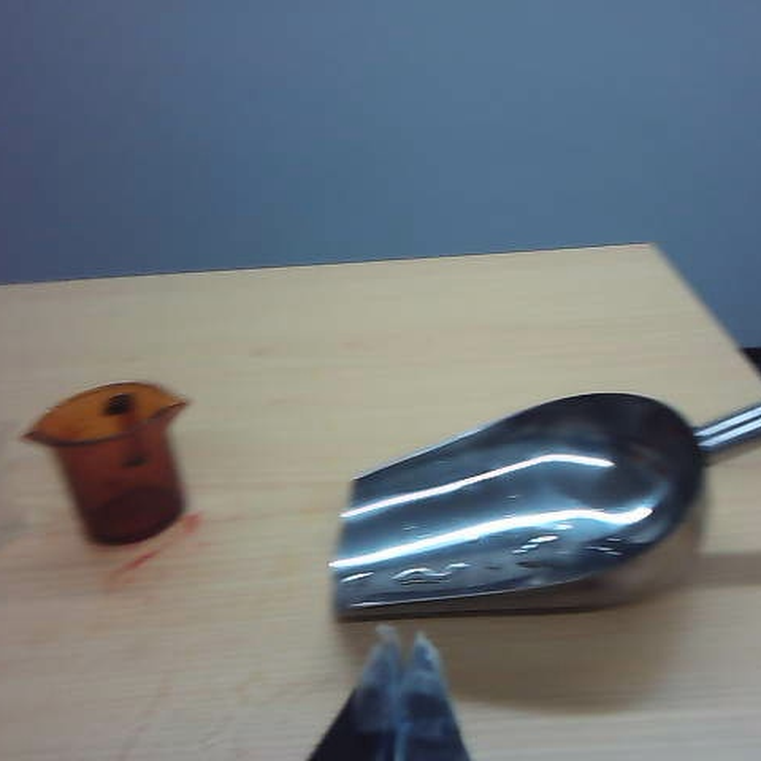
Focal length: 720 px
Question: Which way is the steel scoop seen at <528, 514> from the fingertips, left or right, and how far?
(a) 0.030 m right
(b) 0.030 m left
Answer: (a) 0.030 m right

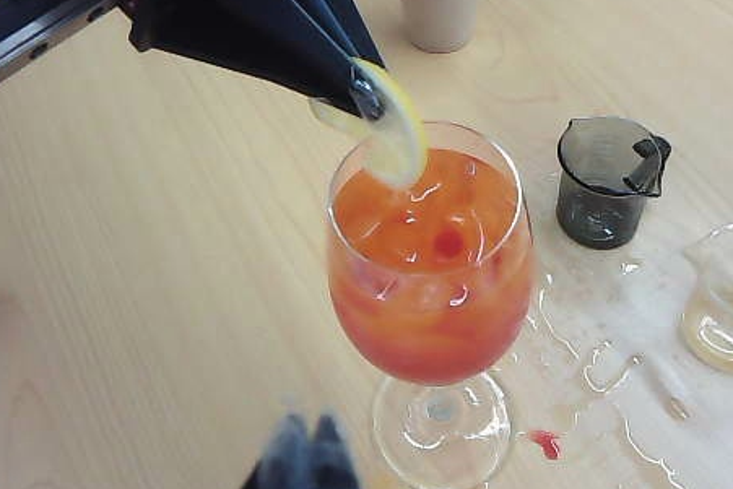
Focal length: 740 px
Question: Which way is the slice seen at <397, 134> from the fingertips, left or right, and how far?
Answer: 0.011 m right

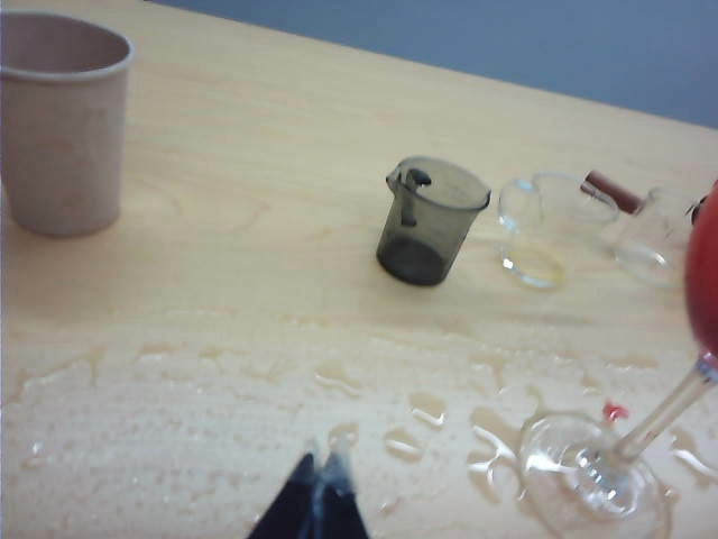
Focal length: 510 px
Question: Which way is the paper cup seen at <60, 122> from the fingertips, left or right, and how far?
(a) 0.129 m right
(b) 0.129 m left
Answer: (b) 0.129 m left

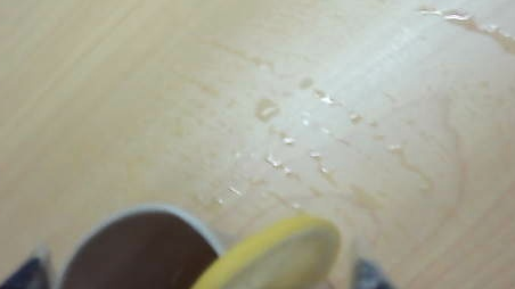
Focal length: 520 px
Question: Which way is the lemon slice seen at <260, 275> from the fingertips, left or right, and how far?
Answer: 0.012 m right

